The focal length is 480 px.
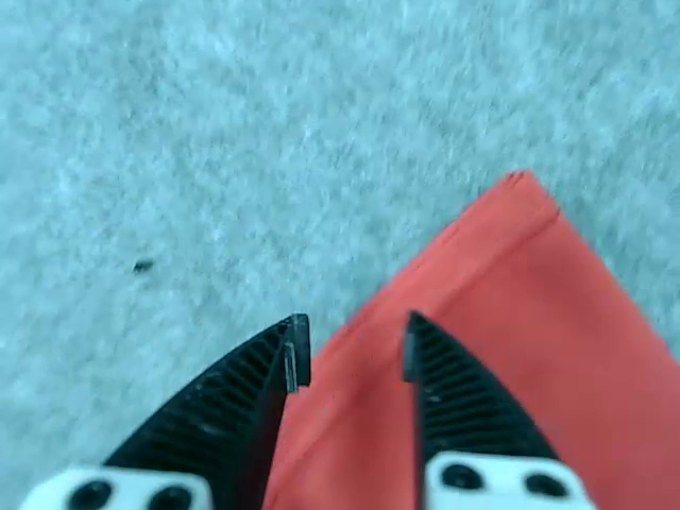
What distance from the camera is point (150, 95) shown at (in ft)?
0.507

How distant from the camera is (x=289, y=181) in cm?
16.0

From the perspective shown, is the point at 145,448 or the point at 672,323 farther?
the point at 672,323

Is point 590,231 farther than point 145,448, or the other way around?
point 590,231

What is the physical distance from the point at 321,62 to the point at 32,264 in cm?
11.4

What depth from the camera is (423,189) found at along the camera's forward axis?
164 mm

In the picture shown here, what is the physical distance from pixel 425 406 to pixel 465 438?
0.010 meters

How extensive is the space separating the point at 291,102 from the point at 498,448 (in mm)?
118

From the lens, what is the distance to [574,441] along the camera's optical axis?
0.556 feet

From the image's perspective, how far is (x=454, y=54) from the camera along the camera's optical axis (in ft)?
0.534

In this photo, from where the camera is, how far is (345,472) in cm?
15.7

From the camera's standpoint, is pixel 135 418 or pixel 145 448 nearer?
pixel 145 448

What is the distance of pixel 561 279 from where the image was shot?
0.538ft

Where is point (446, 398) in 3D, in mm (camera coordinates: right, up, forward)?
(24, -30, 97)

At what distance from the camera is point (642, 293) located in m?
0.176

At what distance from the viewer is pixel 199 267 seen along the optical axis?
160 mm

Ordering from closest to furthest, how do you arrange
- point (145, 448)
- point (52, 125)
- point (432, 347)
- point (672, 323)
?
point (145, 448), point (432, 347), point (52, 125), point (672, 323)

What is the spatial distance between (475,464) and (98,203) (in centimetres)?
13.4

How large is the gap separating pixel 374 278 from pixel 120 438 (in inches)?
3.98

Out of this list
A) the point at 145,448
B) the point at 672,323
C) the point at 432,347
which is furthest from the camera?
the point at 672,323

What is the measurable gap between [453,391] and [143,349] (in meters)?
0.106

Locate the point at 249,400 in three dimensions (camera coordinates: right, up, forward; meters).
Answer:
(-0.016, -0.030, 0.098)

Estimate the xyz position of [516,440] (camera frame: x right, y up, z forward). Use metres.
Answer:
(0.034, -0.034, 0.086)
